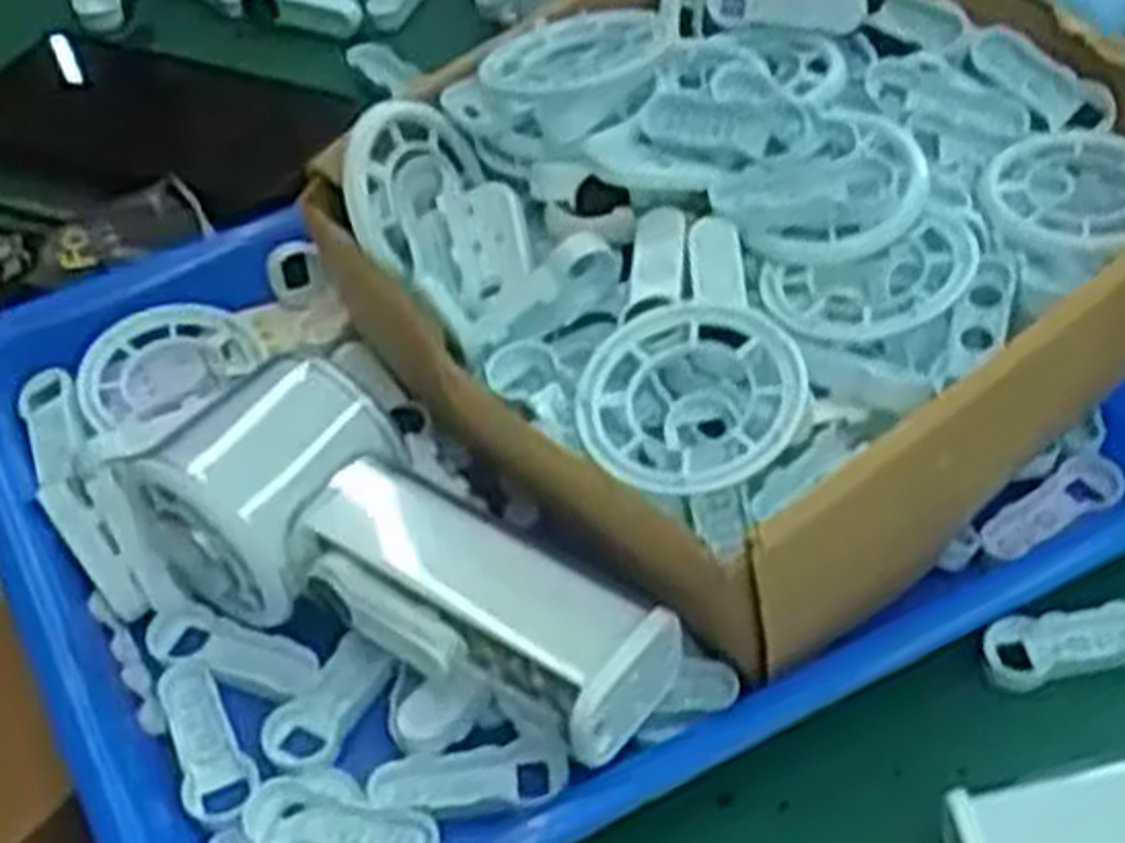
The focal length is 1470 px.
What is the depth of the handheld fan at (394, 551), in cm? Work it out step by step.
Opposite edges: (180, 426), (622, 750)
True span: about 14.4 cm
Span in the image = sqrt((622 - 180)^2 + (750 - 426)^2) = 548 px
Distance = focal length * true span / span in the image = 1470 * 14.4 / 548 = 38.6 cm
